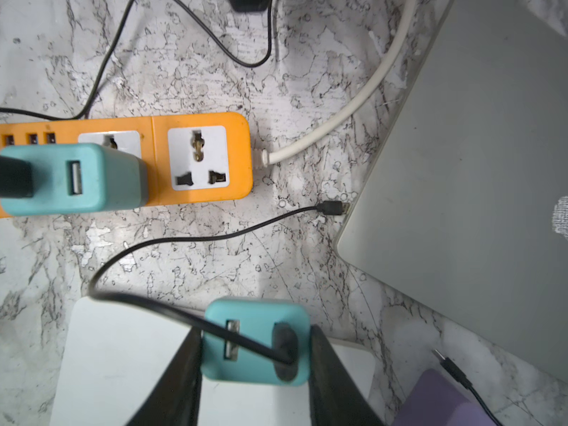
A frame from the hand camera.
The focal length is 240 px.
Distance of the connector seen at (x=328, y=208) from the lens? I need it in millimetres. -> 181 mm.
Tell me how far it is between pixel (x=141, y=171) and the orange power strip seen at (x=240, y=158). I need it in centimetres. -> 5.4 cm.
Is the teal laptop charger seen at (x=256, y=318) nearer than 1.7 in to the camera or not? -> No.
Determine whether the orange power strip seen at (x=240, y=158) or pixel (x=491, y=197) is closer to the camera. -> The orange power strip seen at (x=240, y=158).
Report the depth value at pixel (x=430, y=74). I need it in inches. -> 7.4 in.
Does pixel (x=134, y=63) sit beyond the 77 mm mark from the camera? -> Yes.
